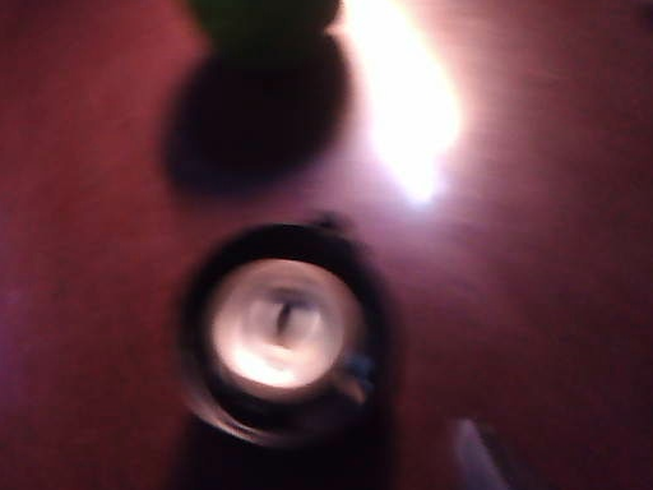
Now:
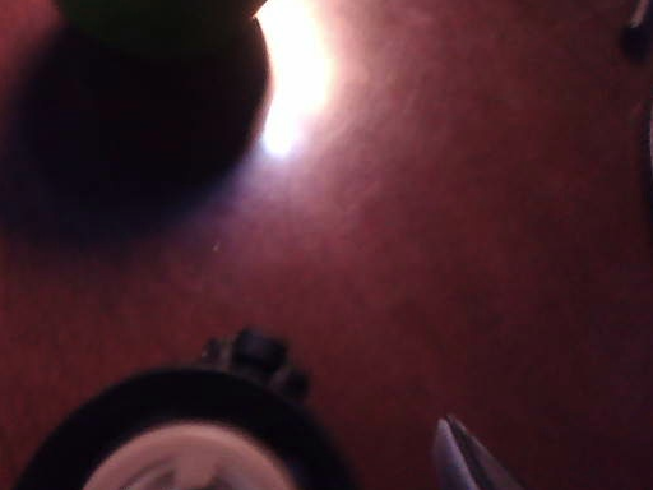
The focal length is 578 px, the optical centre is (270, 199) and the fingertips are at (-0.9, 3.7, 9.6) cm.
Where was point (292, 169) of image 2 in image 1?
[370, 135]
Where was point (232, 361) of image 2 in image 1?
[313, 223]
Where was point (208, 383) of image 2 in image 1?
[297, 236]
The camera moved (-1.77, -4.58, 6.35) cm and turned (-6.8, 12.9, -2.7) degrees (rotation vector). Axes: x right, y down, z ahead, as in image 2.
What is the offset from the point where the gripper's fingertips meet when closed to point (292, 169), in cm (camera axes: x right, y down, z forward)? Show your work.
Match in image 1: (370, 135)
Lens distortion: small
Corrected for the turn = (370, 135) rotated by (6.8, -12.9, 2.7) degrees = (244, 67)
Disparity in y = 67 - 169 = -102 px
Pixels from centre = 67 - 199 = -132 px
Depth = (focal length * move down - pixels from centre * move ahead) / disparity = (578 * (-4.58) - (-132) * 6.35) / (-102) = (-2647.24 - (-838.2)) / (-102) = -1809.04 / (-102) = 17.7 cm
Right of the camera = (x - centre x) * depth / focal length = (292 - 270) * 17.7 / 578 = 0.7 cm
Down from the camera = (y - centre y) * depth / focal length = (169 - 199) * 17.7 / 578 = -0.9 cm
From the fingertips = (right, down, depth) - fingertips = (0.7, -0.9, 17.7) - (-0.9, 3.7, 9.6) = (1.6, -4.6, 8.1) cm
Between the fingers? no
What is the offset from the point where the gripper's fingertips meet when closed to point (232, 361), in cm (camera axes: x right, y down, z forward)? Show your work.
Match in image 1: (313, 223)
Lens distortion: small
Corrected for the turn = (313, 223) rotated by (6.8, -12.9, 2.7) degrees = (182, 153)
Disparity in y = 153 - 361 = -208 px
Pixels from centre = 153 - 199 = -46 px
Depth = (focal length * move down - pixels from centre * move ahead) / disparity = (578 * (-4.58) - (-46) * 6.35) / (-208) = (-2647.24 - (-292.1)) / (-208) = -2355.14 / (-208) = 11.3 cm
Right of the camera = (x - centre x) * depth / focal length = (232 - 270) * 11.3 / 578 = -0.7 cm
Down from the camera = (y - centre y) * depth / focal length = (361 - 199) * 11.3 / 578 = 3.2 cm
From the fingertips = (right, down, depth) - fingertips = (-0.7, 3.2, 11.3) - (-0.9, 3.7, 9.6) = (0.2, -0.5, 1.7) cm
Between the fingers? no
